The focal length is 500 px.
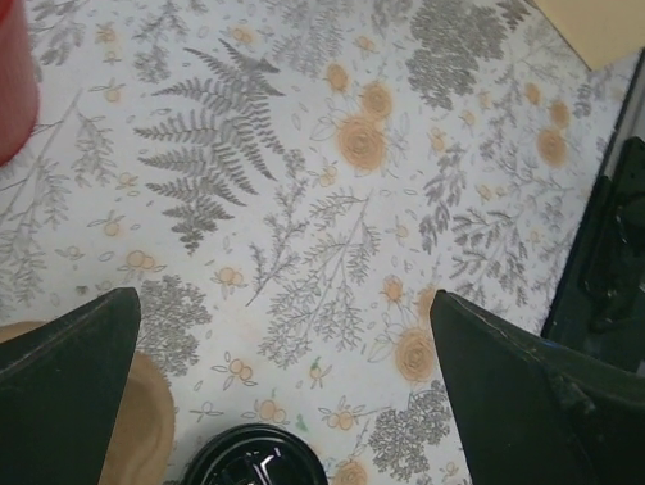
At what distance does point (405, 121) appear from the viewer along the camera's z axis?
0.427 metres

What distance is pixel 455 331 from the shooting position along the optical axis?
0.133 metres

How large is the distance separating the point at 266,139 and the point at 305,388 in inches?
7.07

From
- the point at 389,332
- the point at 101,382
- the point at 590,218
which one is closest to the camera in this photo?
the point at 101,382

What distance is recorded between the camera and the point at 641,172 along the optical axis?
558mm

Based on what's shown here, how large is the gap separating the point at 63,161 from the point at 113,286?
0.274 ft

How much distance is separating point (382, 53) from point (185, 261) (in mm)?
244

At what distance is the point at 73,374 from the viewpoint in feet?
0.337

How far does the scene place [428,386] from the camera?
398 mm

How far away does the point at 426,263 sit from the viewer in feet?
1.360

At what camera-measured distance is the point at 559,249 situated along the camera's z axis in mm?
490

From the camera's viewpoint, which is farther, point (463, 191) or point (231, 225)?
point (463, 191)

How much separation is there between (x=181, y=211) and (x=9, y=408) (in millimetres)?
258

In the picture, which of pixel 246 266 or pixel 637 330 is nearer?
pixel 246 266

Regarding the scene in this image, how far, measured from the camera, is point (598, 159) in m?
0.536

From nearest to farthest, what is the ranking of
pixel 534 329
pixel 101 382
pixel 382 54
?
pixel 101 382
pixel 382 54
pixel 534 329

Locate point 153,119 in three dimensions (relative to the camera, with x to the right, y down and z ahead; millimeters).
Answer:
(-113, -82, 329)

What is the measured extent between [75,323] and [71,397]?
16mm

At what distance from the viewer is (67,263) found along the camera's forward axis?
0.292m

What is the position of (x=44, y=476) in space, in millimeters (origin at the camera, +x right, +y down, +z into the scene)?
(-52, 44, 91)

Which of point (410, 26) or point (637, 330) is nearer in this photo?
point (410, 26)

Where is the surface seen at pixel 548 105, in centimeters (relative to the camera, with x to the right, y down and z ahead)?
(22.5, -13.6, 51.4)

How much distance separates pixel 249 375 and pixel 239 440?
5.0cm
